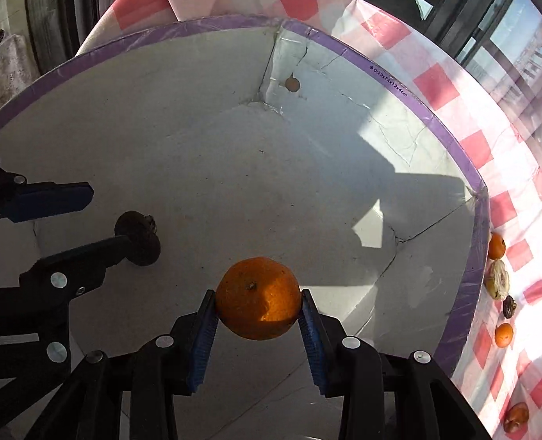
Q1. What depth would a depth sensor at the camera report for the spot at (188,121)?
A1. 226 mm

Q2. Locate an orange mandarin and estimate the distance from the camera (mm).
A2. (259,299), 98 mm

Q3. Would the spot at (283,323) be farther from the viewpoint than the spot at (318,216)?
A3. no

